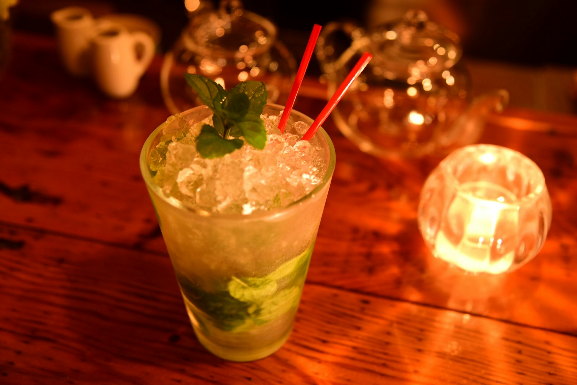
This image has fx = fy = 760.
Edge to edge, the red drinking straw at column 299, row 76 spans 0.003 metres.
A grasp on the teapot lid at column 415, row 46 requires a jaw opening of about 0.070 metres.
The z-distance from the camera to the teapot lid at column 415, row 46 is 0.583 metres.
